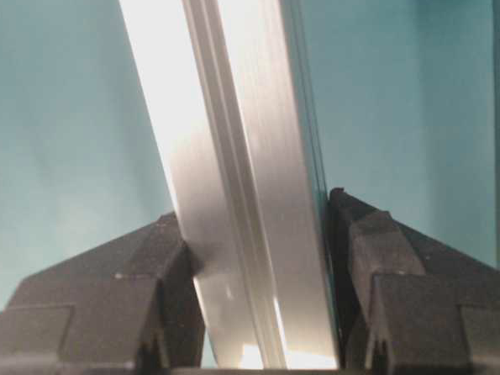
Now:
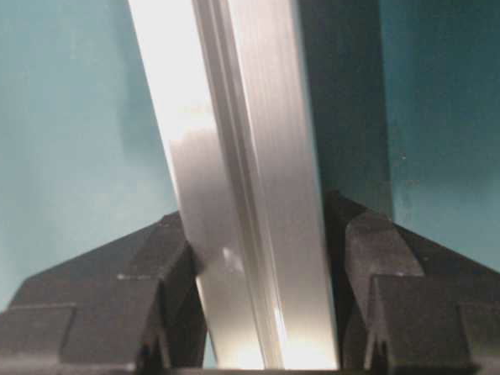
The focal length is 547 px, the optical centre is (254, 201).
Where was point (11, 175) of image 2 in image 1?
[119, 83]
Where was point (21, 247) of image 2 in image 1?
[121, 119]
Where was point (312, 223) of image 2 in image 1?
moved
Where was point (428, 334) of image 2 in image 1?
on the gripper
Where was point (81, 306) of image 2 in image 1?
on the gripper
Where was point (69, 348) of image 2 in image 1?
on the gripper
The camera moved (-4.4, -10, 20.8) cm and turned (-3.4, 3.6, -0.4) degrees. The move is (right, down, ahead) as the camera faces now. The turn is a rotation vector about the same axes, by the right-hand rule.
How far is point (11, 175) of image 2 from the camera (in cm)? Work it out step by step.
Match in image 1: (119, 83)
Lens distortion: small
Without the rotation = (119, 83) rotated by (3.4, -3.6, 0.4) degrees = (81, 45)
Disparity in y = 45 - 175 = -130 px
Pixels from centre = 45 - 201 = -156 px
Depth = (focal length × move down - pixels from centre × move ahead) / disparity = (547 × (-10) - (-156) × 20.8) / (-130) = (-5470 - (-3244.8)) / (-130) = -2225.2 / (-130) = 17.1 cm
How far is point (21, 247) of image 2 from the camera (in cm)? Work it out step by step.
Match in image 1: (121, 119)
Lens distortion: small
Without the rotation = (121, 119) rotated by (3.4, -3.6, 0.4) degrees = (83, 83)
Disparity in y = 83 - 247 = -164 px
Pixels from centre = 83 - 201 = -118 px
Depth = (focal length × move down - pixels from centre × move ahead) / disparity = (547 × (-10) - (-118) × 20.8) / (-164) = (-5470 - (-2454.4)) / (-164) = -3015.6 / (-164) = 18.4 cm
